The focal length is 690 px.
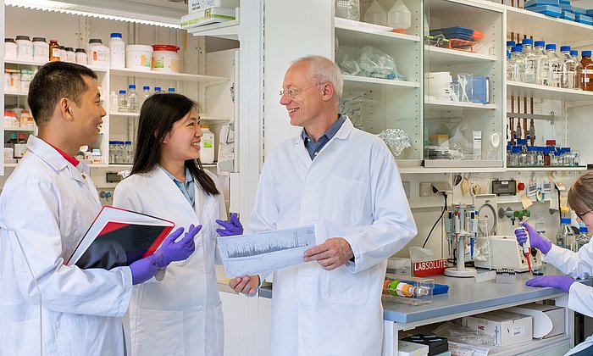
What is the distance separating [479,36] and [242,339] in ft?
6.51

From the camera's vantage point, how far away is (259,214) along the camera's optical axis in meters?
2.58

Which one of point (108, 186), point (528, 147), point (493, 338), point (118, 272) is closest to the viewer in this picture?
point (118, 272)

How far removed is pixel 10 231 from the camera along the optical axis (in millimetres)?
1756

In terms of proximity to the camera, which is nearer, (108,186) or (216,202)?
(216,202)

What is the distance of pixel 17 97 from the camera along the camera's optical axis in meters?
5.10

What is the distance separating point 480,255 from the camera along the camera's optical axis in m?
3.62

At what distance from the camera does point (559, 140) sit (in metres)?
4.60

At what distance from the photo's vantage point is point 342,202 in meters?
2.38

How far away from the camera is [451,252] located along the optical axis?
375 cm

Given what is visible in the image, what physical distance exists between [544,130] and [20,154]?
3594 millimetres

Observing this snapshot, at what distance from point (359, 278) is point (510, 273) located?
143 cm

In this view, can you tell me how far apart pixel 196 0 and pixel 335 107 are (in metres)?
1.06

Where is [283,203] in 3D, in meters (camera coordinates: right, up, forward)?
(-0.05, -0.09, 2.50)

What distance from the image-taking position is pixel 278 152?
256 cm

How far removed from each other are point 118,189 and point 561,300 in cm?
212

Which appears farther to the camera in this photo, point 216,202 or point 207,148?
point 207,148

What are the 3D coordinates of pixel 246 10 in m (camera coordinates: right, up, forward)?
(-0.22, 0.72, 2.96)

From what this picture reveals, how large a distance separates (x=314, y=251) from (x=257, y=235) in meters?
0.19

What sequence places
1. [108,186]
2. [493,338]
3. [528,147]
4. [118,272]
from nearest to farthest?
1. [118,272]
2. [493,338]
3. [528,147]
4. [108,186]

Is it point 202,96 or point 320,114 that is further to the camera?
point 202,96

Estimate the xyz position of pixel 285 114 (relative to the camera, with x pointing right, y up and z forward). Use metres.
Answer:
(-0.04, 0.27, 2.89)

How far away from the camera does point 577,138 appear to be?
4586mm
